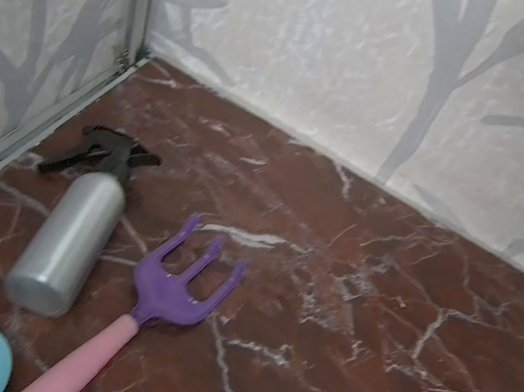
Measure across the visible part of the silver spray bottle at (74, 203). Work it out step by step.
Actual size ~ 17.7 cm
Edge pixels: (13, 302), (119, 131)
Apparent size = sqrt((119 - 13)**2 + (302 - 131)**2) = 201 px
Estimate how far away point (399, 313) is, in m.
0.448
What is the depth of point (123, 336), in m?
0.316
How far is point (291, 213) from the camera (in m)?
0.484
